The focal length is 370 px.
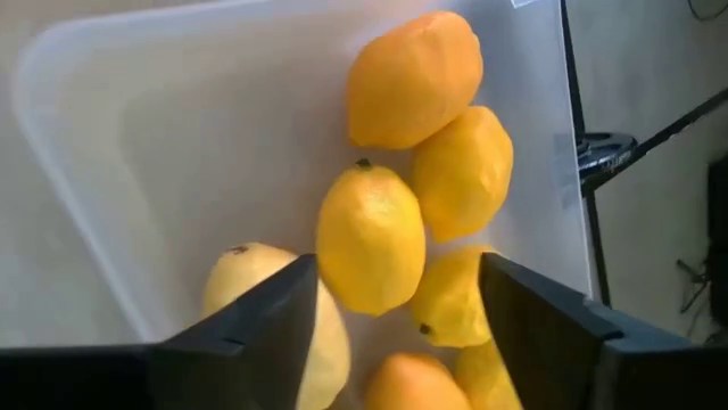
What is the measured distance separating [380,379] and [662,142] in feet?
7.861

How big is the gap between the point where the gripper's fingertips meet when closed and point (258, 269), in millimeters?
58

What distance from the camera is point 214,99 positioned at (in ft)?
0.523

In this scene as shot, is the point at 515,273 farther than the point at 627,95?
No

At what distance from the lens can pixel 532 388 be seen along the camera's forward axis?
0.079 m

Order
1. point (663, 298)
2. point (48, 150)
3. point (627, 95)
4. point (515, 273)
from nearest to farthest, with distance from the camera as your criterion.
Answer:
point (515, 273)
point (48, 150)
point (627, 95)
point (663, 298)

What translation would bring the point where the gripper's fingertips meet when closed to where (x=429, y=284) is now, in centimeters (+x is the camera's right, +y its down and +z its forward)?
(2.0, 2.2, 8.4)

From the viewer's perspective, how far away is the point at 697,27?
6.391 ft

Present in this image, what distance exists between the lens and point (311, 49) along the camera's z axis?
176mm

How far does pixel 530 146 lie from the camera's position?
0.187 meters

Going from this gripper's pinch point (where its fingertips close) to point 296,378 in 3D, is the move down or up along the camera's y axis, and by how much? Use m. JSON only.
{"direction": "down", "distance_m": 0.021}

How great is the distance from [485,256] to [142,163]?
13.8cm

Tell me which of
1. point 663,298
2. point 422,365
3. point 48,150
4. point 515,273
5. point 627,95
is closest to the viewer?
point 515,273

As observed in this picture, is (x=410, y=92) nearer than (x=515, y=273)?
No

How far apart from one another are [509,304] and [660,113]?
2.370 meters

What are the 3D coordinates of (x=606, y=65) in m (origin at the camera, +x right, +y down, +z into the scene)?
(1.053, -0.625, 1.632)

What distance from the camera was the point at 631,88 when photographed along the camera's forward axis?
174.0 cm

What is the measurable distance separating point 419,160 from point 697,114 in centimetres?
269.6

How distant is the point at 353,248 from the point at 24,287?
12.7cm

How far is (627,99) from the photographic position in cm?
173.7

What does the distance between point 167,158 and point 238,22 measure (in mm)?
66

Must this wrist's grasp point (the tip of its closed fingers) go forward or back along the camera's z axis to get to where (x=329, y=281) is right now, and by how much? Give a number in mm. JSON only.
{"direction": "forward", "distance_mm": 34}

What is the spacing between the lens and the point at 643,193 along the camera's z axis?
1.927 m

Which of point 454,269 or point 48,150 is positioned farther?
point 454,269

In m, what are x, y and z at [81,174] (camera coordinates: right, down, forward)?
(-0.112, -0.012, 0.142)

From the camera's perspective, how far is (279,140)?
175 mm

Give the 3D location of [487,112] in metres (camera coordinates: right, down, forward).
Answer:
(0.058, -0.046, 0.182)
